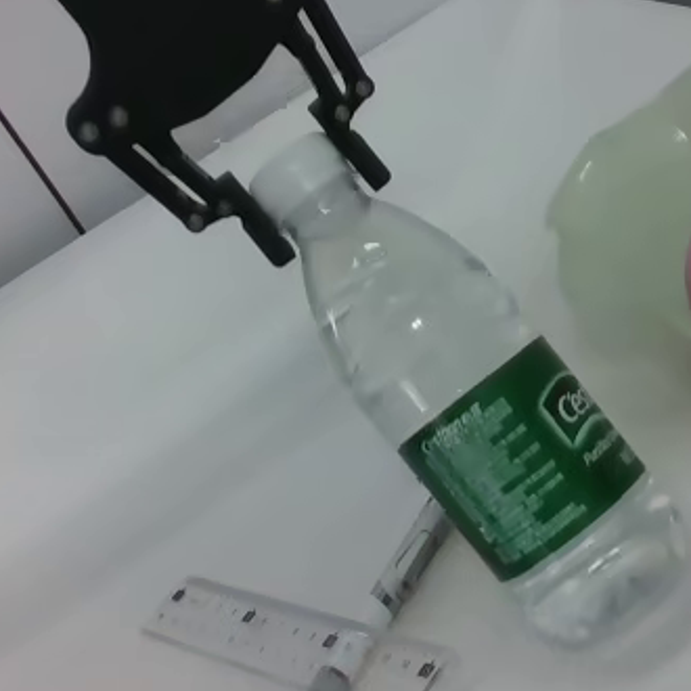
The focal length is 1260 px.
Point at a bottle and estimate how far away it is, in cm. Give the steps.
Pixel: (488, 442)
Opposite edges: (280, 152), (638, 609)
Size in pixels = √((638 − 280)² + (609 − 152)²) = 581 px
Physical size ≈ 17.5 cm
Depth = focal length × physical size ÷ size in pixels = 1260 × 17.5 ÷ 581 = 38.0 cm
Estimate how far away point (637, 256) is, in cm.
52.5
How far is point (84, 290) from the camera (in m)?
0.79
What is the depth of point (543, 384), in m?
0.37
